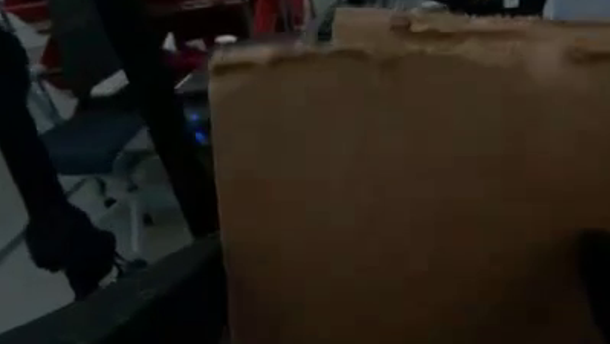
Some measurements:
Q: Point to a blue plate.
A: I can't spot any blue plate.
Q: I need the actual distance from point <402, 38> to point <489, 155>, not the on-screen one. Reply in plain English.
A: It's about 2.8 cm.
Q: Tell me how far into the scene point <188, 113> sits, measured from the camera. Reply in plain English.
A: Roughly 57.7 cm.
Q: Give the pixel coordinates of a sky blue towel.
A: I can't see the sky blue towel here.
